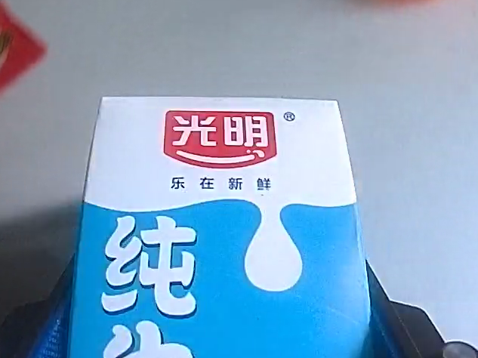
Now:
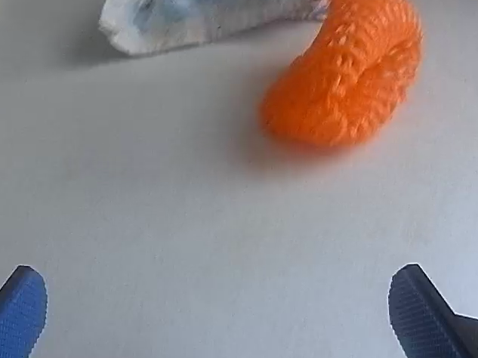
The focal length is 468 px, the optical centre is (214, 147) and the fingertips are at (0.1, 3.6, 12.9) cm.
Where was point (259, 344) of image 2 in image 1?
[359, 116]
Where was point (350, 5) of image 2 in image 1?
out of view
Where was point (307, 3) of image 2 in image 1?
out of view
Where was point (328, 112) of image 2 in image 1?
out of view
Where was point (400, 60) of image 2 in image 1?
out of view
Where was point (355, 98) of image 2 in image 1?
out of view
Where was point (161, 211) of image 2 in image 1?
[286, 26]
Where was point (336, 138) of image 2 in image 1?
out of view
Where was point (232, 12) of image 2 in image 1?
out of view
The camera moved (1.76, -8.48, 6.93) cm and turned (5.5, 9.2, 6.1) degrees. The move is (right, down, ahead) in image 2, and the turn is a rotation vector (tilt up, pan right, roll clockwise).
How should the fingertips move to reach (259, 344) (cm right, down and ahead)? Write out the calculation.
Match in image 1: (359, 116)
Lens distortion: too large to triangulate
Depth ≈ 18.5 cm
Right of the camera ≈ 1.9 cm
Down from the camera ≈ 8.3 cm
From the fingertips = (right, down, depth) − fingertips = (1.9, 8.3, 18.5) − (0.1, 3.6, 12.9) = (1.8, 4.7, 5.6) cm
If I closed now, would that point be between the fingertips? no
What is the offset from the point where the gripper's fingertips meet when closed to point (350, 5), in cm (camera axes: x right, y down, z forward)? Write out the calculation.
Match in image 1: out of view, so can't triangulate
Depth ≈ 21.0 cm
Right of the camera ≈ 6.5 cm
Down from the camera ≈ -6.8 cm
From the fingertips = (right, down, depth) − fingertips = (6.5, -6.8, 21.0) − (0.1, 3.6, 12.9) = (6.4, -10.4, 8.1) cm
If I closed now, would that point be between the fingertips? no
